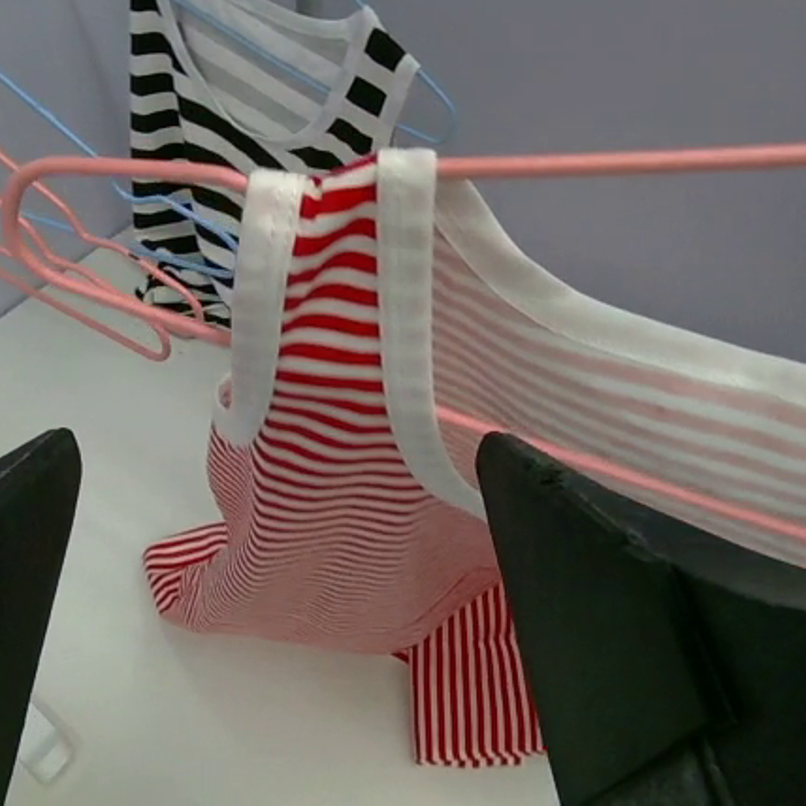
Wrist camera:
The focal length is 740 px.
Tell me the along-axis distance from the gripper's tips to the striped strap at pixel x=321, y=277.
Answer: 3.6 centimeters
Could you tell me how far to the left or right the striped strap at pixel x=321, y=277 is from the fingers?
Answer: right: 0.7 centimeters
